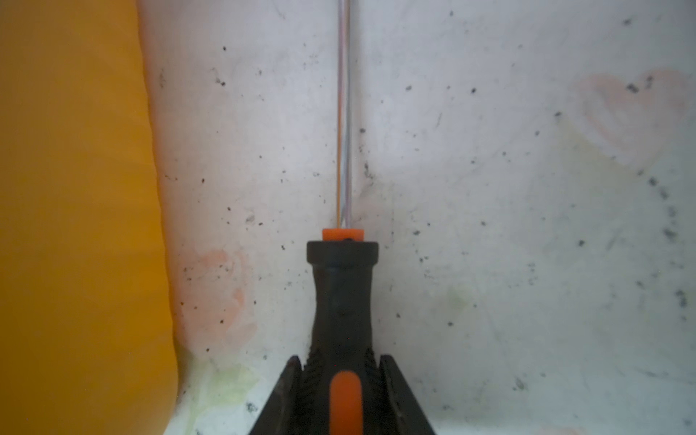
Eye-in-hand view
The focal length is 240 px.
screwdriver in frame ... Y.
which nearer pixel (404, 305) or pixel (61, 353) ... Pixel (61, 353).
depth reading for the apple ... Can't see any apple.
thin shaft pixel ... (344, 113)
